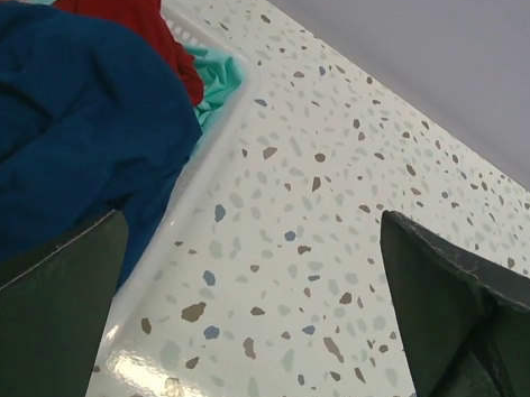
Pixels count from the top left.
Q1. What's the depth of the navy cloth at (52, 121) in this frame? (in meters) Round it.
A1. 0.31 meters

Q2. The navy cloth at (52, 121) is to the right of the end effector, true? Answer yes or no.
A2. no

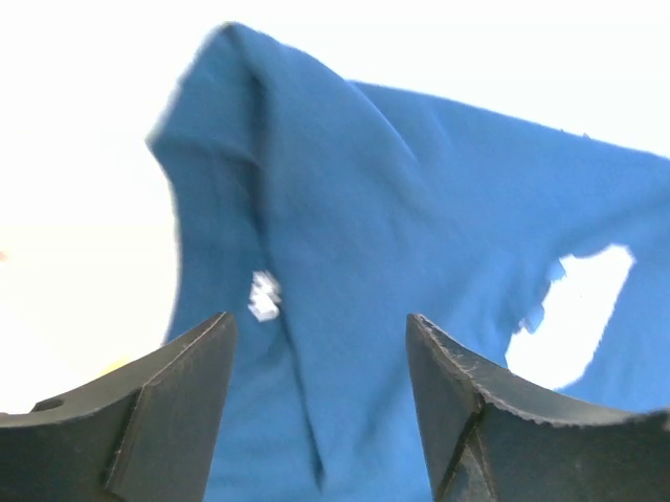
Q3. What's the depth of the cloth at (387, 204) in this frame? (in meters) Round it.
A3. 0.22 meters

Q4. The cloth is to the right of the end effector, true? Answer yes or no.
A4. yes

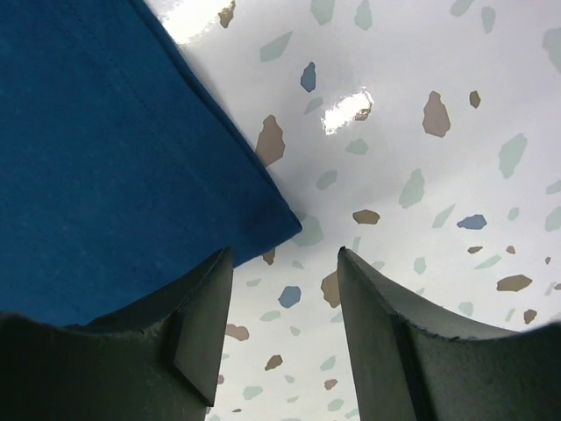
Q5. What's the depth of the navy cloth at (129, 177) in this frame? (in meters) Round it.
A5. 0.15 meters

Q6. The navy cloth is to the right of the end effector, true? Answer yes or no.
A6. no

